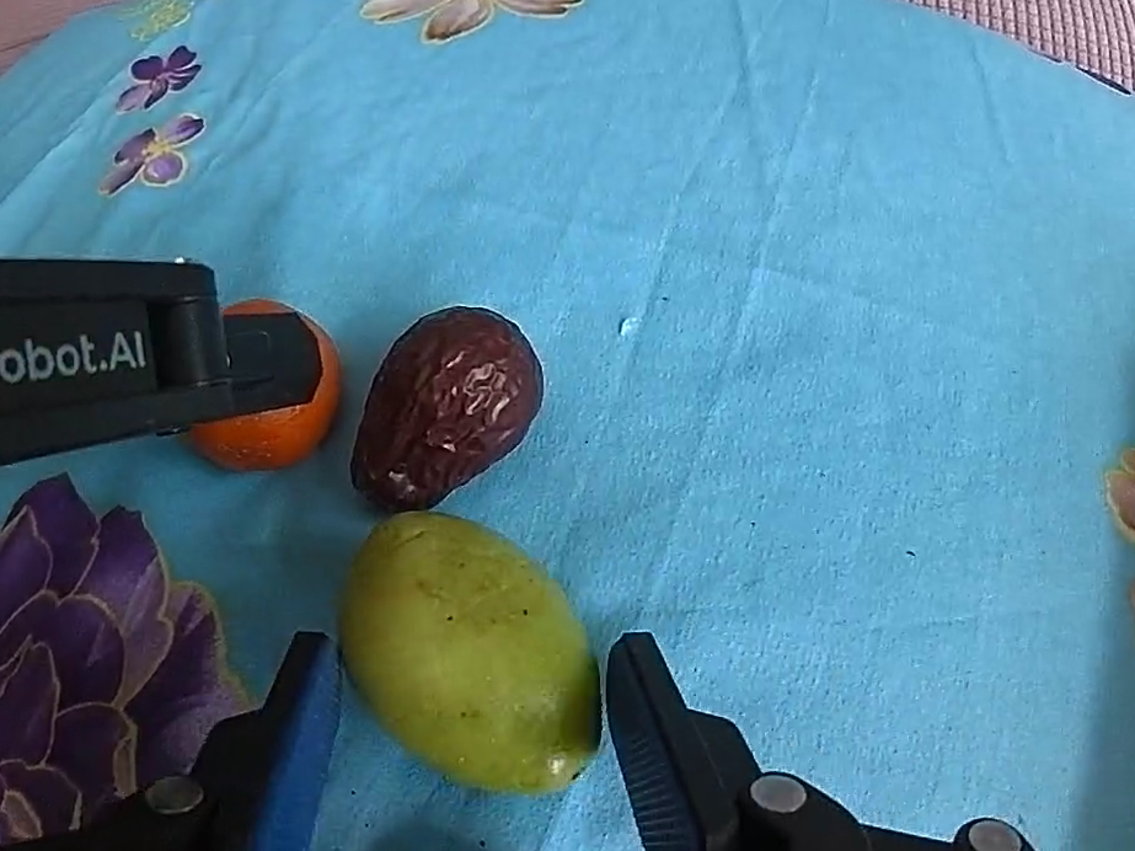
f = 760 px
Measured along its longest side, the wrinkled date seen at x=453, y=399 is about 4.3 cm.
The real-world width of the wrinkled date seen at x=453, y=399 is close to 3.0 cm.
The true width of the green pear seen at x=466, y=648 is 4.9 cm.
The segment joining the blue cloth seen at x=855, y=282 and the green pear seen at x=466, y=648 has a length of 12.8 cm.
